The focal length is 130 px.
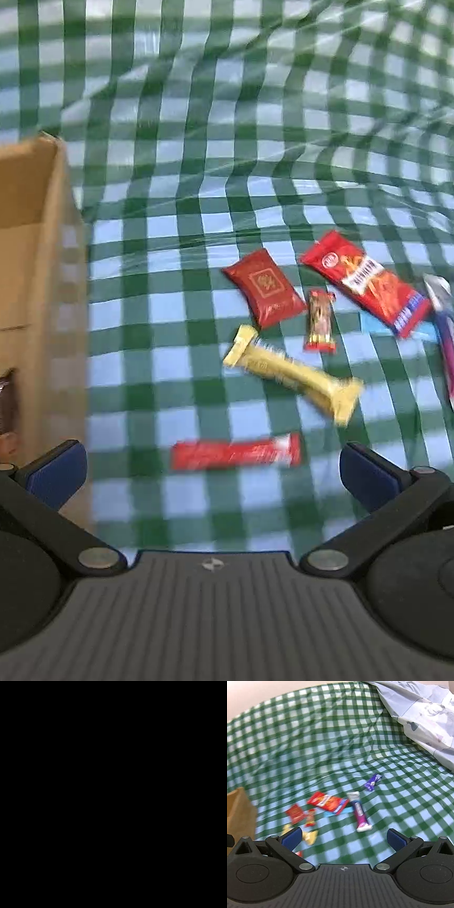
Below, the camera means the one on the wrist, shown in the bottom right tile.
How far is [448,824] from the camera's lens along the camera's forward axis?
10.70 inches

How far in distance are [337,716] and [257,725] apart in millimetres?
394

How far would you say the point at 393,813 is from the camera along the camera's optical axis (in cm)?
35.0

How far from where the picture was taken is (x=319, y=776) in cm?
56.0

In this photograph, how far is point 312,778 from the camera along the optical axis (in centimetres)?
55.3

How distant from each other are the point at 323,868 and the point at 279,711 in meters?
0.659

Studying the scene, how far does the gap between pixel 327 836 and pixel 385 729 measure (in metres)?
0.633

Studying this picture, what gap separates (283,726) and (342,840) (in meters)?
0.542

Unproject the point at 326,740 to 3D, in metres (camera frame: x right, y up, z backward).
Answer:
(-0.064, 0.250, -0.566)

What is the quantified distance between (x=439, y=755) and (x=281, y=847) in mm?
691

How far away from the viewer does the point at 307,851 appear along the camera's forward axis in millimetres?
305

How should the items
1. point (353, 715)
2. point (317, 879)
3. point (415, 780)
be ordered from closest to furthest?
1. point (317, 879)
2. point (415, 780)
3. point (353, 715)

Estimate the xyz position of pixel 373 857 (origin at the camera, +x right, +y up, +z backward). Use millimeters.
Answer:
(73, -143, -264)

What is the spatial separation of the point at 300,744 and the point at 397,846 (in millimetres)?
560

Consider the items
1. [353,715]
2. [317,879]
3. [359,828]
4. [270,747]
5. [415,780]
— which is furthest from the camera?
[353,715]

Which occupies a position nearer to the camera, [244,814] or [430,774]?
[244,814]

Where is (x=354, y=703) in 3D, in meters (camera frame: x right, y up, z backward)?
(0.071, 0.471, -0.556)

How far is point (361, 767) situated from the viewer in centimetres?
56.9

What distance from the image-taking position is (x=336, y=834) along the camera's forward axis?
1.093 feet

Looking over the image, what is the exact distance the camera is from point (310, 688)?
47.6cm

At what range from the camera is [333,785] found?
49.7 centimetres

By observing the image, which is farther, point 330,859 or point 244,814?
point 244,814

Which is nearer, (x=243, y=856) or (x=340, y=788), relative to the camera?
(x=243, y=856)
